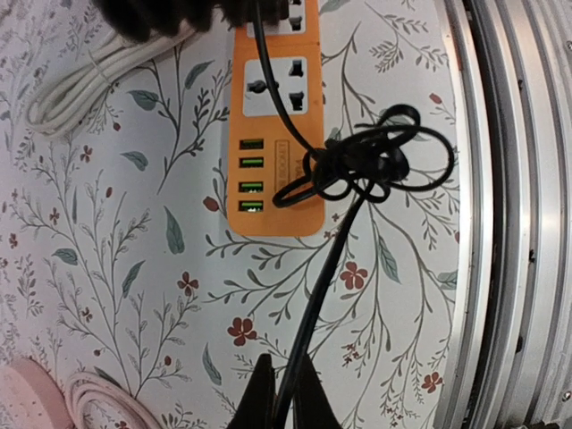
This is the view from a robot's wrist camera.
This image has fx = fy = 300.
For this image, determine the depth of pixel (x=458, y=221). No need to be exact. Answer: Approximately 16 cm
For pixel (x=143, y=112) and pixel (x=410, y=387), how much farther from the camera is the first? No need to be exact. Answer: Approximately 3 cm
In this picture, how far from the camera is pixel (x=259, y=193)? No need to be exact. Answer: Approximately 15 cm
